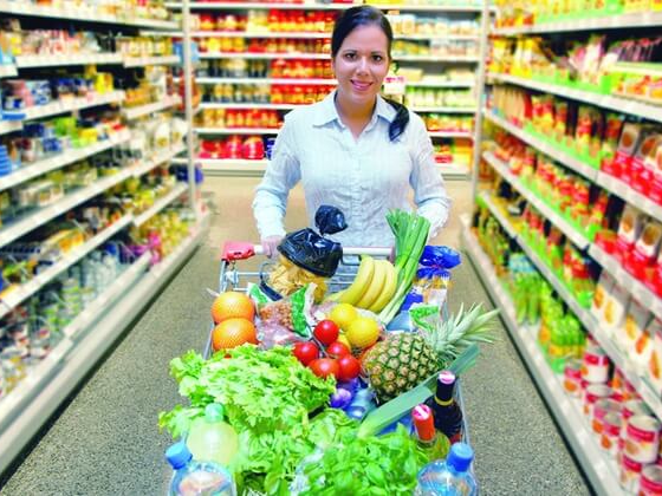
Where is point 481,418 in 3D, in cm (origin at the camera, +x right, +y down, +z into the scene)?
(70, 79, 320)

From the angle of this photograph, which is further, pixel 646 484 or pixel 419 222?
pixel 646 484

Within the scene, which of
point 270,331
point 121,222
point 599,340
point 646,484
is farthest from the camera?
point 121,222

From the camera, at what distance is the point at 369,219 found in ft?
8.13

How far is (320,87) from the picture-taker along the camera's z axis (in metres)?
8.67

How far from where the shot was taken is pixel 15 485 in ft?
8.75

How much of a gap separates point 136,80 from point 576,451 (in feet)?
12.2

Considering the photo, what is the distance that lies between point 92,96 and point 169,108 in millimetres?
1877

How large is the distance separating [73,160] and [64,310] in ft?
2.71

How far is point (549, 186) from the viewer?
3.86 m

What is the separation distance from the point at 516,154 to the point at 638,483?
2708 mm

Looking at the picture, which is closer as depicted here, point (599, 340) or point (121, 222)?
point (599, 340)

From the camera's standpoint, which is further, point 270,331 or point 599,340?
point 599,340

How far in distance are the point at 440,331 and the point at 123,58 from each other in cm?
353

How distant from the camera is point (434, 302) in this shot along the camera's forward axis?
186 centimetres

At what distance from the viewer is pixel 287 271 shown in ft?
5.82

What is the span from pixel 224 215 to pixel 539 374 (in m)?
4.12

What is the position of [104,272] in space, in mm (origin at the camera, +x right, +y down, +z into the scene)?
(-1391, 149, 4262)

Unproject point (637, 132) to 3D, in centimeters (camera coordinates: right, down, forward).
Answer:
(123, -46, 276)

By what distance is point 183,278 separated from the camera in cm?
513

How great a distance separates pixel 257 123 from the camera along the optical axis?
29.8ft

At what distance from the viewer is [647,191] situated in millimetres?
2593

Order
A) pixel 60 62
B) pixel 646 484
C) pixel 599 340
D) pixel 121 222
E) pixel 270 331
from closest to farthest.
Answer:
pixel 270 331 → pixel 646 484 → pixel 599 340 → pixel 60 62 → pixel 121 222
